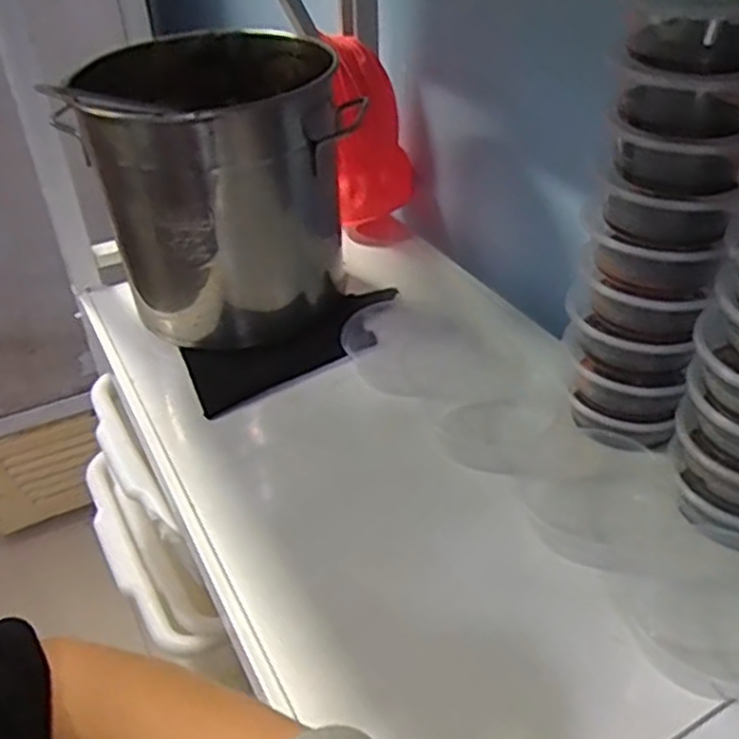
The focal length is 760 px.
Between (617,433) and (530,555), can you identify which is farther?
(617,433)

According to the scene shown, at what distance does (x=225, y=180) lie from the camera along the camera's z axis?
651mm

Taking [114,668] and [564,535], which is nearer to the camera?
[114,668]

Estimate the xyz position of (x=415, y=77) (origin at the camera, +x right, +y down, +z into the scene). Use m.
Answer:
(0.053, -0.338, 0.876)

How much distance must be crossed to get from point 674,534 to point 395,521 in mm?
202

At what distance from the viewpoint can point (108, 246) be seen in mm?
899

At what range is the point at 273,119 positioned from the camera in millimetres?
631

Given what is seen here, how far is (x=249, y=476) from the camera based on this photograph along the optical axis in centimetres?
61.1

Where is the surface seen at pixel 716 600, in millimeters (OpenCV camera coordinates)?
(230, 153, 501)

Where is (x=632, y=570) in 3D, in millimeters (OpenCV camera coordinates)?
(181, 139, 523)

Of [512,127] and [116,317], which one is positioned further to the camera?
[116,317]

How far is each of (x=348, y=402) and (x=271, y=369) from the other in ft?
0.310

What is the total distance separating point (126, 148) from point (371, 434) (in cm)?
32.1

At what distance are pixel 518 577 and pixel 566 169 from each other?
46.1 cm

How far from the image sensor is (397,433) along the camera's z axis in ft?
2.115

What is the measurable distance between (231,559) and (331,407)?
0.574ft

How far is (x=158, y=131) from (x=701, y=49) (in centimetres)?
41.6

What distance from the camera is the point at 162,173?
2.222ft

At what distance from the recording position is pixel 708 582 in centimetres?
51.0

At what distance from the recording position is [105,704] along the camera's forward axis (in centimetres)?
29.8

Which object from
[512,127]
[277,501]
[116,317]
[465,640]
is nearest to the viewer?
[465,640]

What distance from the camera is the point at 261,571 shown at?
0.559m

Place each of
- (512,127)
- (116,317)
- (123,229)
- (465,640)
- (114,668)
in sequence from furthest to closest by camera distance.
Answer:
(116,317) → (512,127) → (123,229) → (465,640) → (114,668)
